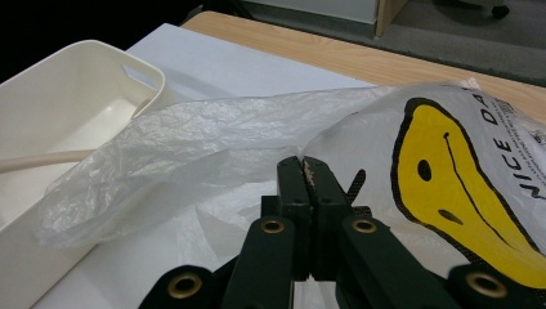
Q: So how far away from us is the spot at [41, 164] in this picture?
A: 28.7 cm
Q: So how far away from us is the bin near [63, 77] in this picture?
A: 35.2 cm
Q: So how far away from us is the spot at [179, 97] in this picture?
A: 39.7 cm
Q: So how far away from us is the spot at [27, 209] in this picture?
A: 19.8 cm
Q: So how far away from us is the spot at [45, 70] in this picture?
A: 33.5 cm
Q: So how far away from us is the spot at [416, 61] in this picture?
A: 38.5 cm
